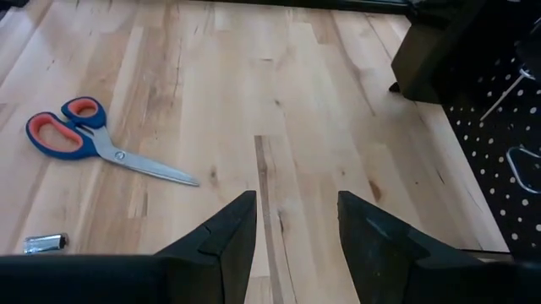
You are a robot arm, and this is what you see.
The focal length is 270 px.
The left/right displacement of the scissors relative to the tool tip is 22 cm to the left.
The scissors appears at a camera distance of 31 cm.
